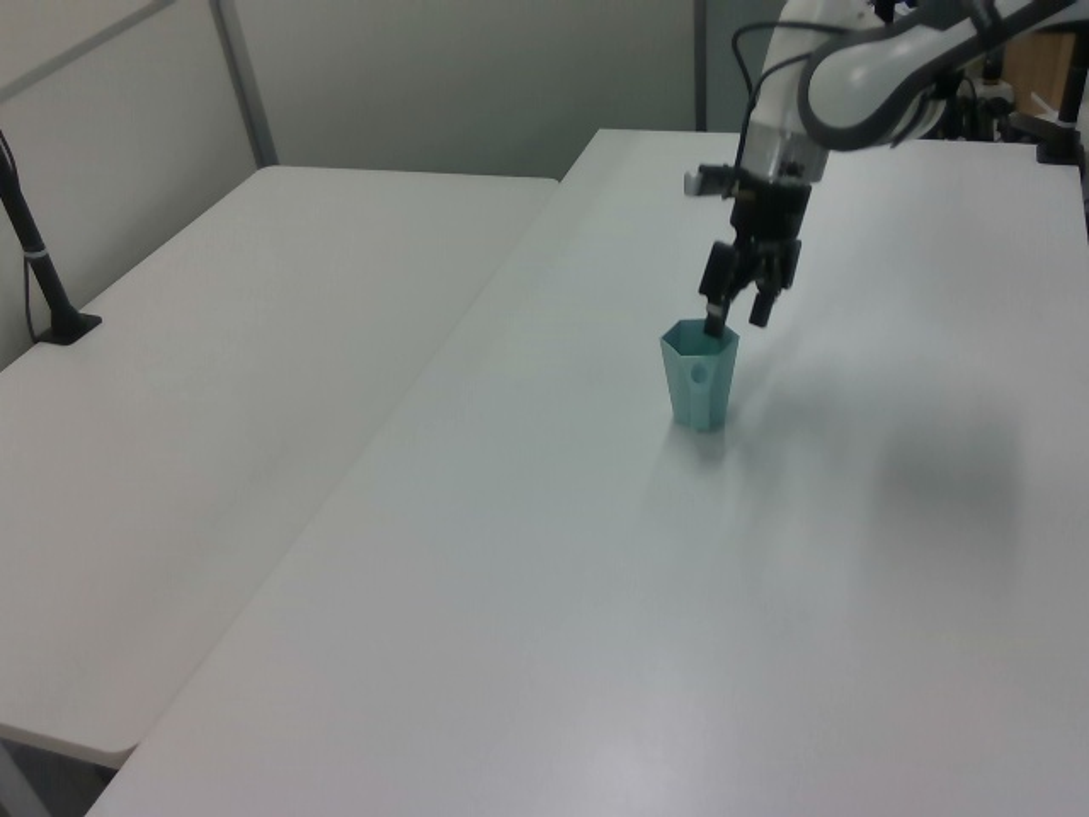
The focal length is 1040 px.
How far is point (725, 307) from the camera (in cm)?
110.0
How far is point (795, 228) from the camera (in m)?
1.082
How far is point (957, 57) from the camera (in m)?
0.864
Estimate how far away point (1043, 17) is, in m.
0.845
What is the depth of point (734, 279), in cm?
109.4
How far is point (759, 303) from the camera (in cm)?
117.6
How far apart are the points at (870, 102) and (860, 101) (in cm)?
0.9
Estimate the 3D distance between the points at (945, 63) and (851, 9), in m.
0.158
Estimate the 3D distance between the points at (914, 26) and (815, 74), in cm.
8.8
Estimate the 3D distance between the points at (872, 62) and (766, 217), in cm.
21.1
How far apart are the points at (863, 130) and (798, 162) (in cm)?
13.1
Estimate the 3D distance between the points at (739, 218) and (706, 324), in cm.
11.5
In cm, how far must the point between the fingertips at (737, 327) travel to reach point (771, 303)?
5.1
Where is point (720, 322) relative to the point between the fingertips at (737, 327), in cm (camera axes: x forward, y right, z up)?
-4.4, -2.6, 0.2
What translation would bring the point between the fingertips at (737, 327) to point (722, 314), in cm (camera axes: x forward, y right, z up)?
-4.7, -2.5, 1.1
